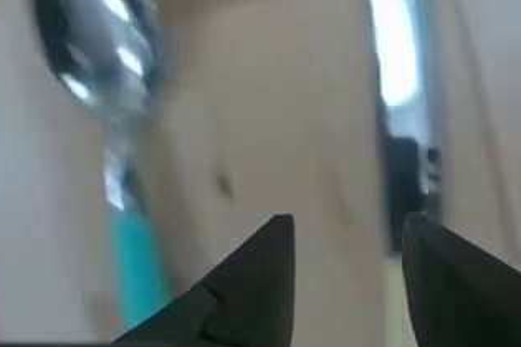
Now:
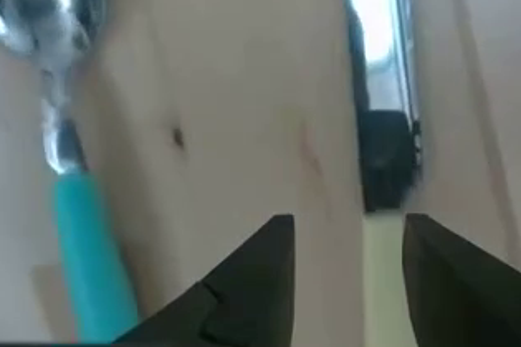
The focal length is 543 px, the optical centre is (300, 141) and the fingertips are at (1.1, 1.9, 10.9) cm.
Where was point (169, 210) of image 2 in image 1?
[214, 250]
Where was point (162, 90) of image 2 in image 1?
[212, 144]
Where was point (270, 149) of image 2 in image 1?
[306, 197]
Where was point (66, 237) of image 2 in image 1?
[122, 267]
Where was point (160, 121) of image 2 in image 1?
[209, 171]
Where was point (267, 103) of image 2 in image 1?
[303, 155]
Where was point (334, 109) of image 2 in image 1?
[363, 157]
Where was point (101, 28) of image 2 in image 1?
[162, 88]
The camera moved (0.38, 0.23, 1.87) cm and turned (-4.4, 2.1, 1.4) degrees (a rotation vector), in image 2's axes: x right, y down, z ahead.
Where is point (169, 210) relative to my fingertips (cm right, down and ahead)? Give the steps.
Match in image 1: (214, 250)
Lens distortion: small
Corrected for the turn = (214, 250) rotated by (4.4, -2.1, -1.4) degrees = (197, 210)
Parallax in x = 197 - 169 = 28 px
Pixels from centre = 197 - 300 = -103 px
Depth = (focal length · move right - pixels from centre · move ahead) / parallax = (543 · 0.38 - (-103) · 1.87) / 28 = (206.34 - (-192.61)) / 28 = 398.95 / 28 = 14.2 cm
Right of the camera = (x - centre x) · depth / focal length = (169 - 300) · 14.2 / 543 = -3.4 cm
Down from the camera = (y - centre y) · depth / focal length = (210 - 141) · 14.2 / 543 = 1.8 cm
Offset = (right, down, depth) - fingertips = (-3.4, 1.8, 14.2) - (1.1, 1.9, 10.9) = (-4.5, -0.1, 3.3) cm
Would the fingertips close on that exact spot? no
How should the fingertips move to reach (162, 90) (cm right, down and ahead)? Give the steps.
Match in image 1: (212, 144)
Lens distortion: small
Corrected for the turn = (212, 144) rotated by (4.4, -2.1, -1.4) degrees = (191, 105)
Parallax in x = 191 - 162 = 29 px
Pixels from centre = 191 - 300 = -109 px
Depth = (focal length · move right - pixels from centre · move ahead) / parallax = (543 · 0.38 - (-109) · 1.87) / 29 = (206.34 - (-203.83)) / 29 = 410.17 / 29 = 14.1 cm
Right of the camera = (x - centre x) · depth / focal length = (162 - 300) · 14.1 / 543 = -3.6 cm
Down from the camera = (y - centre y) · depth / focal length = (90 - 141) · 14.1 / 543 = -1.3 cm
Offset = (right, down, depth) - fingertips = (-3.6, -1.3, 14.1) - (1.1, 1.9, 10.9) = (-4.7, -3.2, 3.2) cm
Would the fingertips close on that exact spot? no
